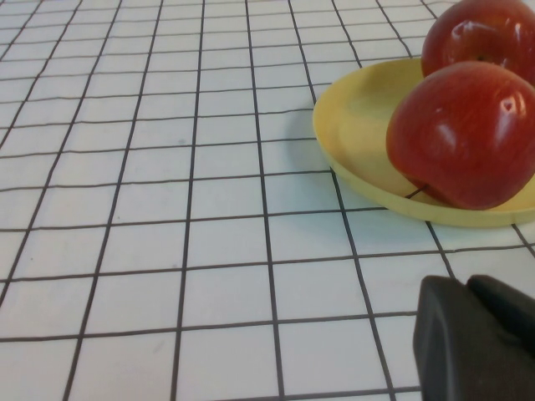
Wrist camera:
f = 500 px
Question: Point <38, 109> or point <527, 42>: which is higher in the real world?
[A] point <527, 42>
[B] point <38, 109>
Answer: A

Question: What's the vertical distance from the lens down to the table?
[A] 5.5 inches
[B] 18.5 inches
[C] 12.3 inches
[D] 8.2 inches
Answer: D

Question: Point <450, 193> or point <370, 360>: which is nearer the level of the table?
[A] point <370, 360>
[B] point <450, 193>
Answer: A

